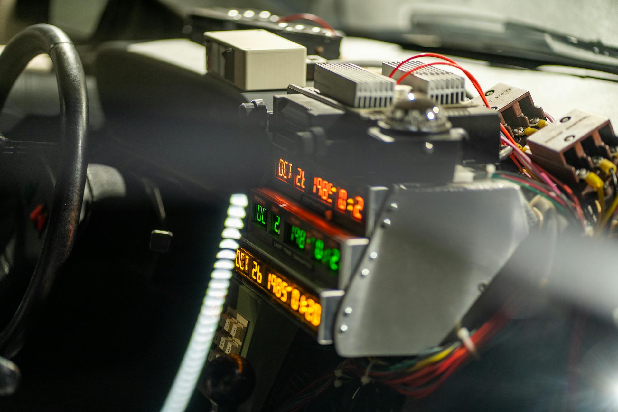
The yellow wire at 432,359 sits 120 centimeters from the camera.
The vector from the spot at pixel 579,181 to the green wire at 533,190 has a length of 7 centimeters.
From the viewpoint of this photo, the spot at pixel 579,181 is 125 centimeters away.
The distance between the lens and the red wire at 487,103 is 137 centimeters.
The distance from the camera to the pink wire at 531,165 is 127 centimeters.
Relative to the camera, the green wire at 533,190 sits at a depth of 122 centimeters.
